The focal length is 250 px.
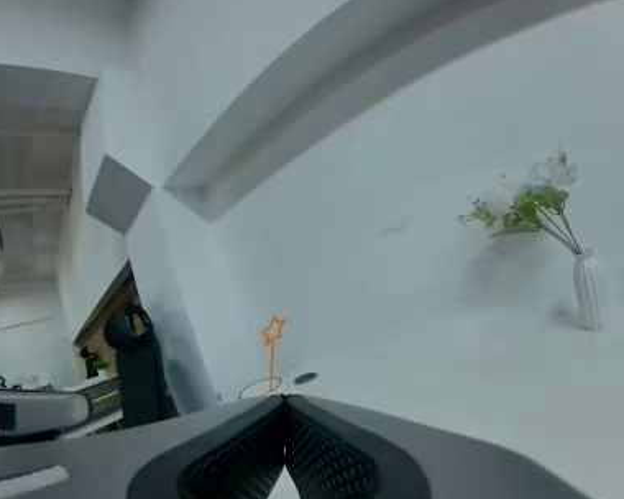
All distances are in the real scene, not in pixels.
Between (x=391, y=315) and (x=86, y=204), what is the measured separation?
1.23 meters

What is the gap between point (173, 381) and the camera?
815 millimetres

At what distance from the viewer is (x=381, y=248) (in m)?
0.57

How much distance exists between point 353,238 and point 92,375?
397.9 cm

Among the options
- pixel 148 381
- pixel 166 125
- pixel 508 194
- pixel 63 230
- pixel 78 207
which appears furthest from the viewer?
pixel 63 230

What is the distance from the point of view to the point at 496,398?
430 millimetres

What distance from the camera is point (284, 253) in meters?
0.72

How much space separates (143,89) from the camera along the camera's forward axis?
84.0 cm

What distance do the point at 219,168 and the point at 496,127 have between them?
811 mm

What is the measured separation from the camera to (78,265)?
2.01 meters

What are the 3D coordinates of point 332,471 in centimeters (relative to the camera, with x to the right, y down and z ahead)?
(0.8, 6.9, 6.1)

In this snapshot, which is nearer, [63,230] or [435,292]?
[435,292]

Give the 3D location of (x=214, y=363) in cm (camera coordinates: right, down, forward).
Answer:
(-30.0, 35.3, 68.0)

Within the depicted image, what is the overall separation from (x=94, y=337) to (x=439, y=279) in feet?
12.79

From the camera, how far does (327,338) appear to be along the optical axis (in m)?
0.66

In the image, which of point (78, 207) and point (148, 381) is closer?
point (148, 381)

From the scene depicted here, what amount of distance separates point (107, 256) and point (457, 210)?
1847 mm

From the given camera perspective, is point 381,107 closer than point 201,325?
Yes

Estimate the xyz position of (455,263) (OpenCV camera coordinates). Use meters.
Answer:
(0.302, 0.024, 0.491)

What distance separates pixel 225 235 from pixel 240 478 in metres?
0.85

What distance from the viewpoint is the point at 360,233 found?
0.60 metres

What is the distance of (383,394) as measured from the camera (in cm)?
57.2

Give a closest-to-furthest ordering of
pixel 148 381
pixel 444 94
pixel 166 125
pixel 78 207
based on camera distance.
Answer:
pixel 444 94 → pixel 148 381 → pixel 166 125 → pixel 78 207
